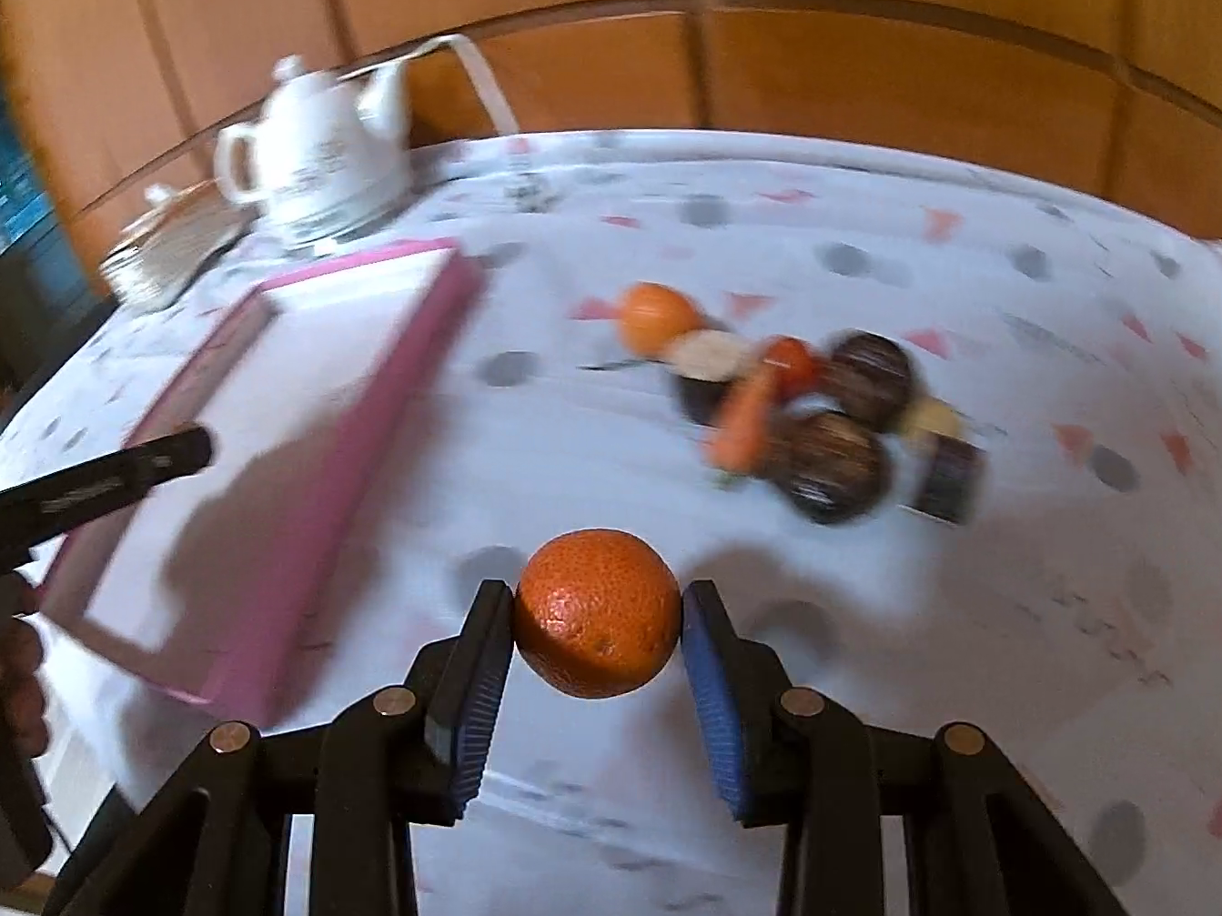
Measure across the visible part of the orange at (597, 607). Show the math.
Actual size ≈ 3.7 cm
Endpoints: (597, 528), (597, 699)
Apparent size = 699 - 528 = 171 px
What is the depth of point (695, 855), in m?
0.12
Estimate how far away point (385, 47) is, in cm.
45.2
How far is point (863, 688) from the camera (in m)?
0.15
